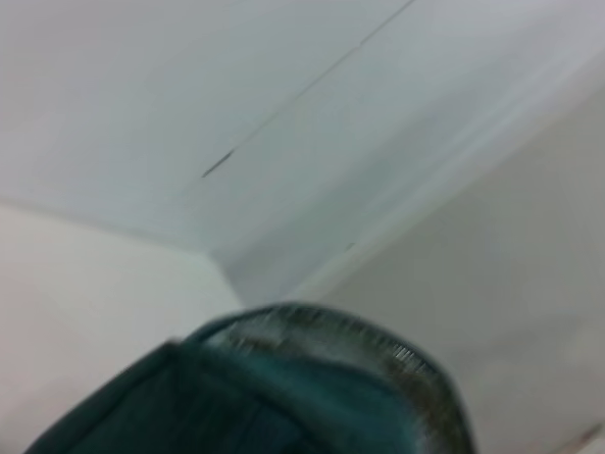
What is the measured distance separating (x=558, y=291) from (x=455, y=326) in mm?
233

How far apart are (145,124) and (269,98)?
132 mm

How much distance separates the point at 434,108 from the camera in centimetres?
87.0

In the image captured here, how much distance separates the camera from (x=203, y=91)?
0.518 m

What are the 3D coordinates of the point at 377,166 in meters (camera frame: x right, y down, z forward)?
(0.114, -0.091, 0.939)

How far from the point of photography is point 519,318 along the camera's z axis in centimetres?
138.2

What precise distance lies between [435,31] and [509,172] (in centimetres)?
80.3

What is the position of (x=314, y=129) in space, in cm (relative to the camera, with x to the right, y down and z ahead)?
(1.4, -11.1, 70.2)

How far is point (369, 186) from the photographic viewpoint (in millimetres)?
998

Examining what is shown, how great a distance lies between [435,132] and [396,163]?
0.246 feet

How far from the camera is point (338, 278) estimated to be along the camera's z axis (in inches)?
54.95

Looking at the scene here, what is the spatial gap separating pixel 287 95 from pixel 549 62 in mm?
594

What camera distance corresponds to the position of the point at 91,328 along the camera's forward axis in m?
0.480

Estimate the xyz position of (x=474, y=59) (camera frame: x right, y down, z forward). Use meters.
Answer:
(0.221, -0.215, 0.809)

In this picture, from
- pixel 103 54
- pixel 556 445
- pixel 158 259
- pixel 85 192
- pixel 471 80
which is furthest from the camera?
pixel 556 445

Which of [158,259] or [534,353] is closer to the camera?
[158,259]

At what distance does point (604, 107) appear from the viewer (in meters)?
1.395

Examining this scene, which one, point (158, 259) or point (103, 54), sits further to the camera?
point (158, 259)

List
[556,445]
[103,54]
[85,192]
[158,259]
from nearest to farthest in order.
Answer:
[103,54] → [85,192] → [158,259] → [556,445]

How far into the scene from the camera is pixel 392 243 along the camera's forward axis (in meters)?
1.421

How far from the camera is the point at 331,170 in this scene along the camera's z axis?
0.843 m

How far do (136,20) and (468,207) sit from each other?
111.5 centimetres

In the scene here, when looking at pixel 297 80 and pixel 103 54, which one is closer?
pixel 103 54
